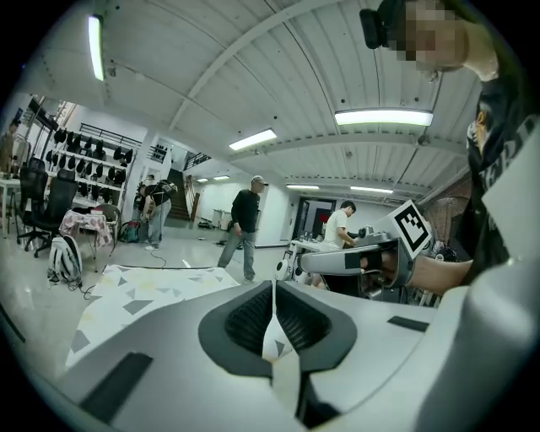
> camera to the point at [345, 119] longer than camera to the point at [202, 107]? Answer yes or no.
no
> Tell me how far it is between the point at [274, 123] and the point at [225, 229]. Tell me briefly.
approx 438 centimetres
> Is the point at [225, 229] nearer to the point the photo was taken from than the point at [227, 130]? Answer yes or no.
no
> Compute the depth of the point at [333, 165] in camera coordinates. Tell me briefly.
331 centimetres, roughly.
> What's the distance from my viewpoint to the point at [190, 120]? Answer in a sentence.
The camera is 229 centimetres from the point at [190, 120].
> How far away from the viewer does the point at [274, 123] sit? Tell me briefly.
Approximately 223 centimetres.
